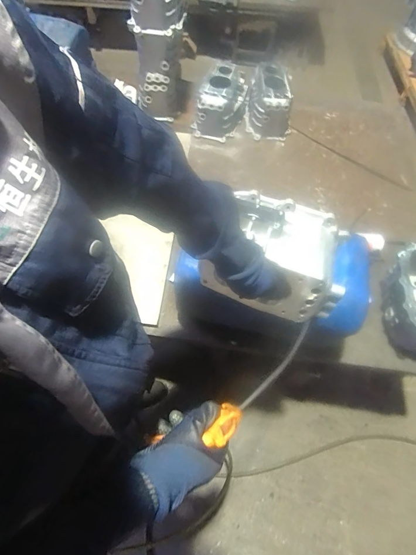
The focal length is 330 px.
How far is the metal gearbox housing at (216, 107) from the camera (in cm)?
125.9
